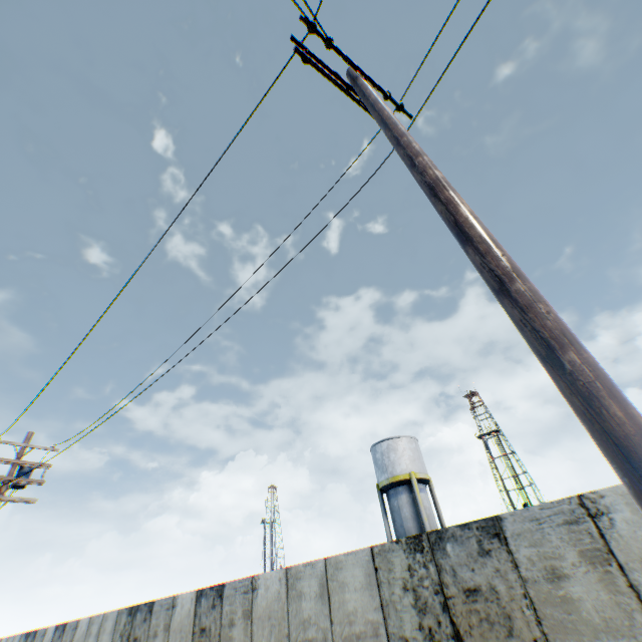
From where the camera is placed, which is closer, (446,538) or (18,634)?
(446,538)

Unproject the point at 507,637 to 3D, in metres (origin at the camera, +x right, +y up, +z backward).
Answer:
(2.57, -4.36, -4.43)

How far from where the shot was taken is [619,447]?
1325mm

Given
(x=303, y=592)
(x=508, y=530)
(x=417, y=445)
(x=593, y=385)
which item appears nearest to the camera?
(x=593, y=385)

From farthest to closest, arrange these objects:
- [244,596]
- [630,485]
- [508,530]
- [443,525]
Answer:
[443,525] → [244,596] → [508,530] → [630,485]

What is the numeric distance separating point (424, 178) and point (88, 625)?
18.5m

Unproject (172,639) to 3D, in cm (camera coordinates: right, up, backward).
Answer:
(-409, -874, -880)

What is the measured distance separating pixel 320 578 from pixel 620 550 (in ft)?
17.0

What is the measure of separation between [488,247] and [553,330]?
2.40ft

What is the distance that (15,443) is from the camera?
13.0m

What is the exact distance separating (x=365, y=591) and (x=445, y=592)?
158 cm

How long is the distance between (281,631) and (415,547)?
3695 mm

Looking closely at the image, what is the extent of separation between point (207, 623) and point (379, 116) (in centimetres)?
1168

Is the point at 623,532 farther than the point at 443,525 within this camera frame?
No

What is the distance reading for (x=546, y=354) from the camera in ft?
5.45

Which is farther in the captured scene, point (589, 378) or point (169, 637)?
point (169, 637)

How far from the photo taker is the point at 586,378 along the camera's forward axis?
4.90 feet

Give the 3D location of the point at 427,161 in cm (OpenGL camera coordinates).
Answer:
(101, 151, -304)

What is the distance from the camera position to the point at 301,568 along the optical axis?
7.04m

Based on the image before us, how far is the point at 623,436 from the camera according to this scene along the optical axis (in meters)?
1.33

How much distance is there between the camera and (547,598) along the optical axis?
4324 mm

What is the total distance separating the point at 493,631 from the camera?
179 inches

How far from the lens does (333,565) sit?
657cm
